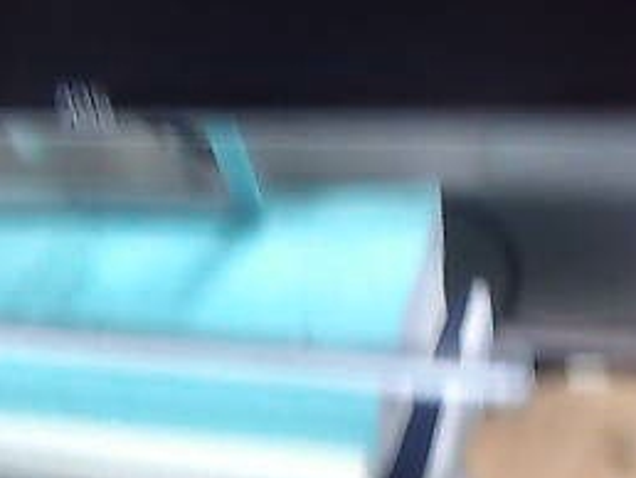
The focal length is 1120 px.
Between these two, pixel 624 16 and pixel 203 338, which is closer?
pixel 624 16

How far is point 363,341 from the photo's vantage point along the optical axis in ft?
1.443

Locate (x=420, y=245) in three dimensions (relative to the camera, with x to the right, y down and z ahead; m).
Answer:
(0.045, 0.003, 0.514)

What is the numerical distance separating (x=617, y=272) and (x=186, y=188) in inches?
9.07

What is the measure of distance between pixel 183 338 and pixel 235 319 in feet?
0.090

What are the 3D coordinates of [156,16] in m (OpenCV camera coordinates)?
(-0.059, -0.081, 0.417)

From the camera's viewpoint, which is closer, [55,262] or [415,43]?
[415,43]

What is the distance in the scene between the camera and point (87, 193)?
0.583 m

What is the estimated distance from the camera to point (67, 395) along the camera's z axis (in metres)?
0.433

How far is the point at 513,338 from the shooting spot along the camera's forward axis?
23.87 inches

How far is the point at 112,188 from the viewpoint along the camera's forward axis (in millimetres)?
590

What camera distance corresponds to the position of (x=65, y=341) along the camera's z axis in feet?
1.448

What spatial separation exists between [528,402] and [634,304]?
8.44 inches

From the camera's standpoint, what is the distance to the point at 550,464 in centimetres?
39.3

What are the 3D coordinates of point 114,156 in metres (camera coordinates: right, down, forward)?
(-0.105, -0.043, 0.583)

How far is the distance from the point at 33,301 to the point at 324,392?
14.7cm

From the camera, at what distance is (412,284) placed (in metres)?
0.483

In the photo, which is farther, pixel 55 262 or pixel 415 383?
pixel 55 262

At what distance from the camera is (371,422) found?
41.0 cm

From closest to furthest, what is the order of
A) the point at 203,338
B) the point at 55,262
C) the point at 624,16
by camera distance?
1. the point at 624,16
2. the point at 203,338
3. the point at 55,262

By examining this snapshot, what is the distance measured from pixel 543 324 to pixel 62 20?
12.51 inches

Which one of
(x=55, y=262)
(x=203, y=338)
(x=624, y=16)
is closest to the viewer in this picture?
(x=624, y=16)

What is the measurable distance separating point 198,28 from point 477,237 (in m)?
0.249
